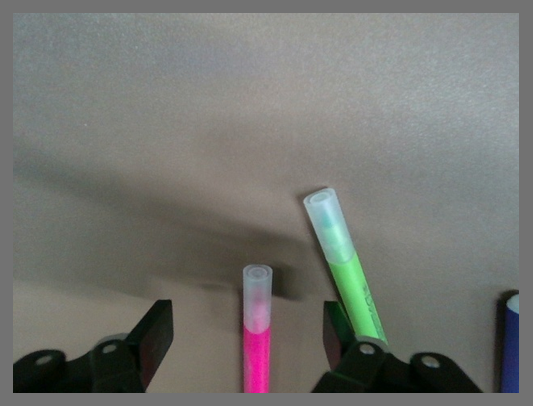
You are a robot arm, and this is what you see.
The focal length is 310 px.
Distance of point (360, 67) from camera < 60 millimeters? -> No
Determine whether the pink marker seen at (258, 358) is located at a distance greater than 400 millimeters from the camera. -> No
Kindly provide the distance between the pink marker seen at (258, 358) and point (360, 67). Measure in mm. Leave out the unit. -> 160
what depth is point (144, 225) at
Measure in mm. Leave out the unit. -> 158
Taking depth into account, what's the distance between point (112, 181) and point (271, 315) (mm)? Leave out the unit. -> 111
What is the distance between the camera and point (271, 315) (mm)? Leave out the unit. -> 178
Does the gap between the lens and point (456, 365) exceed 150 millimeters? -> No
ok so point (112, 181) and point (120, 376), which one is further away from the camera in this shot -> point (112, 181)
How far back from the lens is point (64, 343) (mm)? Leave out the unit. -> 188
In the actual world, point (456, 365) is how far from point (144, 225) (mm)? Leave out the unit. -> 143
